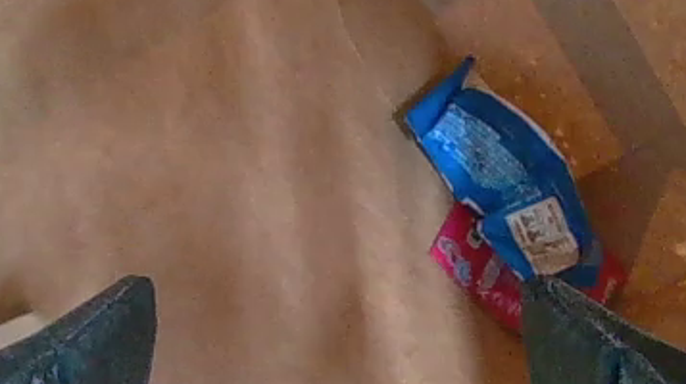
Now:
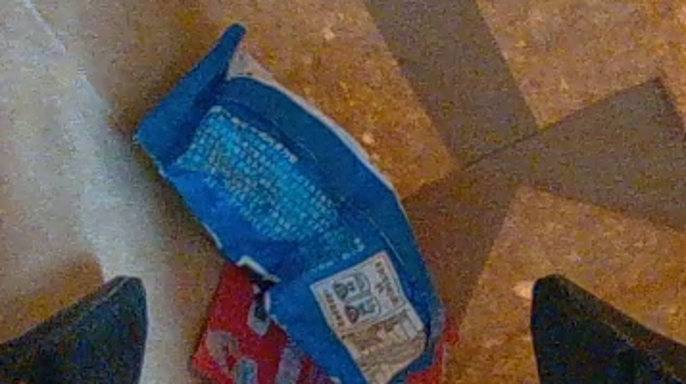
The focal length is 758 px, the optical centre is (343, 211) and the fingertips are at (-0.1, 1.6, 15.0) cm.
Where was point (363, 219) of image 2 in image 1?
[542, 178]
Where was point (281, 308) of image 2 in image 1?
[487, 230]
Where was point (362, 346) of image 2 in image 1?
[534, 253]
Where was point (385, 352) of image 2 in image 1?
[549, 258]
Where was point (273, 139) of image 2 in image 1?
[487, 125]
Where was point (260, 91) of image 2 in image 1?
[481, 96]
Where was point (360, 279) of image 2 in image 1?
[537, 214]
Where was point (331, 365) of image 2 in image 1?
[515, 265]
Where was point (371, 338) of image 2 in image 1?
[542, 250]
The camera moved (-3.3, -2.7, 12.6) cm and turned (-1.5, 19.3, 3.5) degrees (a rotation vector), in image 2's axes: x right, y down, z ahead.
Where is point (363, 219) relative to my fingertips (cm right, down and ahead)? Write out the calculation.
Match in image 1: (542, 178)
Lens distortion: small
Without the rotation = (542, 178) rotated by (1.5, -19.3, -3.5) degrees = (279, 155)
Shift in x = 279 - 363 = -84 px
Pixels from centre = 279 - 343 = -64 px
Depth = (focal length × move right - pixels from centre × move ahead) / shift = (758 × (-3.3) - (-64) × 12.6) / (-84) = (-2501.4 - (-806.4)) / (-84) = -1695 / (-84) = 20.2 cm
Right of the camera = (x - centre x) × depth / focal length = (363 - 343) × 20.2 / 758 = 0.5 cm
Down from the camera = (y - centre y) × depth / focal length = (219 - 211) × 20.2 / 758 = 0.2 cm
From the fingertips = (right, down, depth) - fingertips = (0.5, 0.2, 20.2) - (-0.1, 1.6, 15.0) = (0.6, -1.4, 5.2) cm
Between the fingers? no
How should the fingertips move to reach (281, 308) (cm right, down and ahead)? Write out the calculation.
Match in image 1: (487, 230)
Lens distortion: small
Without the rotation = (487, 230) rotated by (1.5, -19.3, -3.5) degrees = (230, 209)
Shift in y = 209 - 308 = -99 px
Pixels from centre = 209 - 211 = -2 px
Depth = (focal length × move down - pixels from centre × move ahead) / shift = (758 × (-2.7) - (-2) × 12.6) / (-99) = (-2046.6 - (-25.2)) / (-99) = -2021.4 / (-99) = 20.4 cm
Right of the camera = (x - centre x) × depth / focal length = (281 - 343) × 20.4 / 758 = -1.7 cm
Down from the camera = (y - centre y) × depth / focal length = (308 - 211) × 20.4 / 758 = 2.6 cm
From the fingertips = (right, down, depth) - fingertips = (-1.7, 2.6, 20.4) - (-0.1, 1.6, 15.0) = (-1.6, 1.0, 5.4) cm
Between the fingers? no
